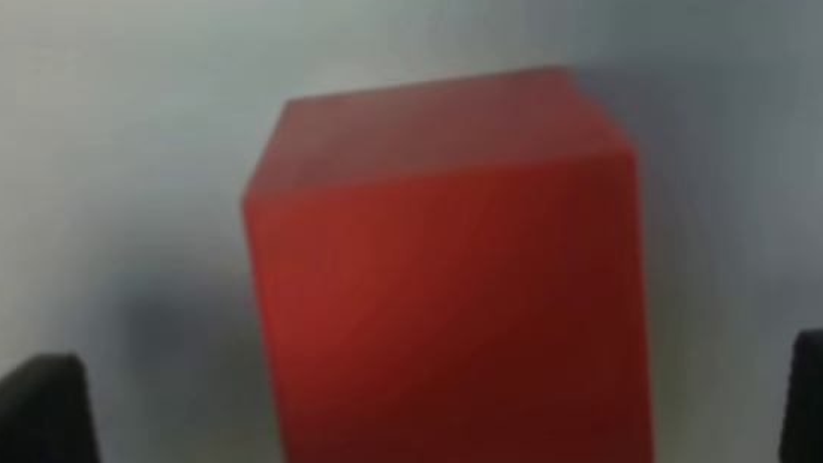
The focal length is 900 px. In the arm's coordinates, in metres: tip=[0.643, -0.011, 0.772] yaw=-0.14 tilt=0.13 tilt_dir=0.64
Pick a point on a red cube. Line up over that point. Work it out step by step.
Red cube: pixel (445, 228)
Going straight down, the gripper lands at: (431, 390)
Gap right in the picture ≈ -0.001 m
Gap up in the picture ≈ 0.028 m
Picture right, in the arm's axes = (cos(yaw), sin(yaw)) = (cos(-0.14), sin(-0.14)) = (0.990, -0.140)
Picture up, in the arm's axes = (-sin(yaw), cos(yaw)) = (0.140, 0.990)
Move = gap right * picture right + gap up * picture up = -0.001 * (0.990, -0.140) + 0.028 * (0.140, 0.990) = (0.003, 0.028) m
Goal = tip + move = (0.643, -0.011) + (0.003, 0.028) = (0.646, 0.017) m
Length of the move = sqrt(0.003^2 + 0.028^2) = 0.028 m
Lined up before the move (within 0.02 m)? 0.028 >= 0.02, so no
